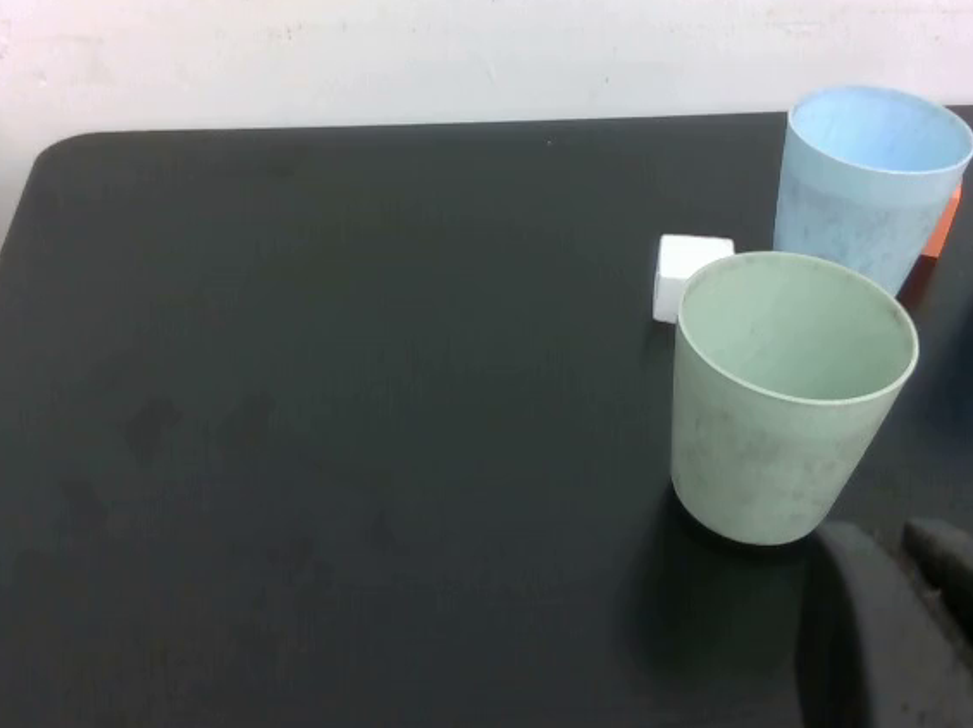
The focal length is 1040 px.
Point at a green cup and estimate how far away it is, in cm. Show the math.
Location: (794, 351)
Opposite edges: (691, 511), (836, 265)
Apparent size = √((836 − 691)² + (511 − 265)²) = 286 px
Real size ≈ 10.4 cm
Distance from the camera = focal length × real size ÷ apparent size = 1040 × 10.4 ÷ 286 = 37.8 cm
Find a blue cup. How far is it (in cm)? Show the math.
Location: (860, 174)
Opposite edges: (784, 148), (942, 209)
Apparent size = √((942 − 784)² + (209 − 148)²) = 169 px
Real size ≈ 7.2 cm
Distance from the camera = focal length × real size ÷ apparent size = 1040 × 7.2 ÷ 169 = 44.3 cm
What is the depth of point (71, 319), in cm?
47.9
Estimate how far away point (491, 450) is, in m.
0.421
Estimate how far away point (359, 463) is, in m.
0.413
